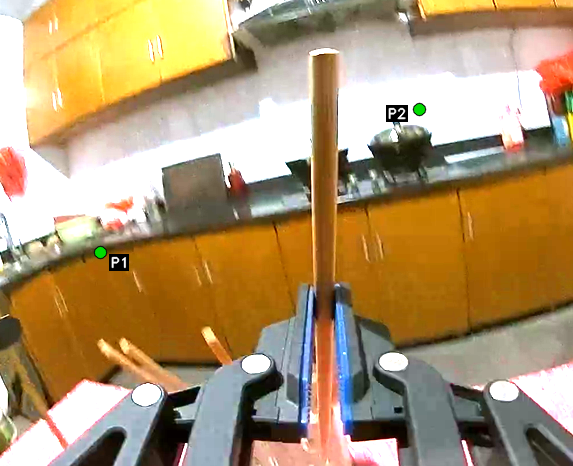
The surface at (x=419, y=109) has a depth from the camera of 1.77m.
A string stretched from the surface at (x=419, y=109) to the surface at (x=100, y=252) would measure 1.92m.
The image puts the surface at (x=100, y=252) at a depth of 1.75m.
